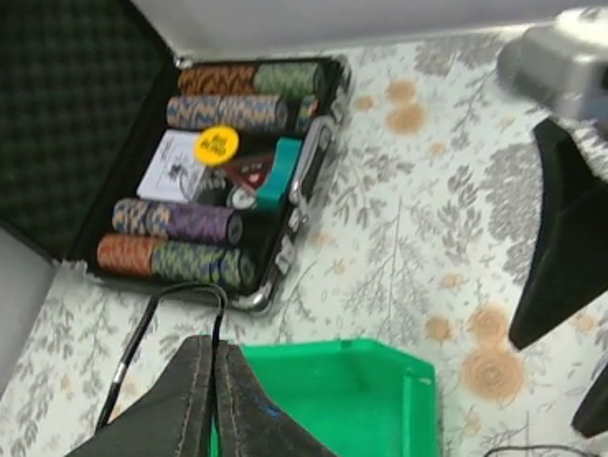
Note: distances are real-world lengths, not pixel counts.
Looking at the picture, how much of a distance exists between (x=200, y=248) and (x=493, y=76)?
335mm

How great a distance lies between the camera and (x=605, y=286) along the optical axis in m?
0.35

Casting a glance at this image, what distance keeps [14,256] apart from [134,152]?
17.5 centimetres

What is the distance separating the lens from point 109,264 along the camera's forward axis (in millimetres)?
634

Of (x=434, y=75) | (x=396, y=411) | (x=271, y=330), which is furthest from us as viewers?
(x=434, y=75)

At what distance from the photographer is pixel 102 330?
25.12 inches

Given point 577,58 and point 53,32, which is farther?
point 53,32

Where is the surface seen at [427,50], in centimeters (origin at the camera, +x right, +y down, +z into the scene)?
(12.9, -18.8, 72.5)

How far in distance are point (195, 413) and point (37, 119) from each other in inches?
23.80

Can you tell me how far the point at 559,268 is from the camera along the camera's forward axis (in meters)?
0.34

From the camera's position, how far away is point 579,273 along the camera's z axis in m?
0.34

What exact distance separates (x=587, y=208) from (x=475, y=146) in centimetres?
31.8

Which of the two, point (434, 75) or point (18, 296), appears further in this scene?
point (434, 75)

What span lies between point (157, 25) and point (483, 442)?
678mm

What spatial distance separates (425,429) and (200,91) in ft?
1.49

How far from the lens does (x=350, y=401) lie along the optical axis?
522mm

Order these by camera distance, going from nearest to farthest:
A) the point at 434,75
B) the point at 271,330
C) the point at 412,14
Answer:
the point at 271,330 < the point at 434,75 < the point at 412,14

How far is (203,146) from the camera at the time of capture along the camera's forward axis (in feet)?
2.29

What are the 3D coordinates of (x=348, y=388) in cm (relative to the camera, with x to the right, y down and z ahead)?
(3.5, 12.8, 51.8)

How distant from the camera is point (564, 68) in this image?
0.24 metres

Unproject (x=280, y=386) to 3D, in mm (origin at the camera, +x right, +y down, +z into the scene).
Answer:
(-20, 132, 533)

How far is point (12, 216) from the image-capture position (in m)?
0.60

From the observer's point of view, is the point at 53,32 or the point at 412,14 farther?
the point at 412,14
